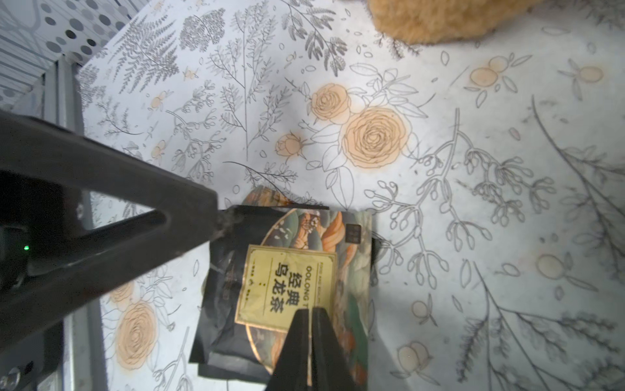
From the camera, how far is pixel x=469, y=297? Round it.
0.10 m
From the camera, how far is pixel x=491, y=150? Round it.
0.11 m
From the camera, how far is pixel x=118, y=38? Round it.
0.29 m
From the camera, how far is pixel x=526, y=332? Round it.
0.09 m
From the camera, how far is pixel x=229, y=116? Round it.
0.18 m
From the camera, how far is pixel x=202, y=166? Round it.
0.17 m
